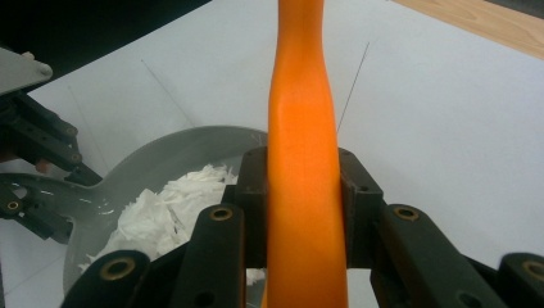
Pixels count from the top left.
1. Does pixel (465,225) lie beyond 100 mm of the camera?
yes
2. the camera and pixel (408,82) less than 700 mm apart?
yes
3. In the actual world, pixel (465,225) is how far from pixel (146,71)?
Going straight from pixel (465,225) to pixel (146,71) covers 362 mm.
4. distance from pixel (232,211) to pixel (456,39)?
The distance of pixel (232,211) from pixel (456,39) is about 343 mm.
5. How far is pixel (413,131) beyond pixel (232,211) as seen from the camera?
Behind pixel (232,211), at a greater camera distance, sits pixel (413,131), by 173 mm.
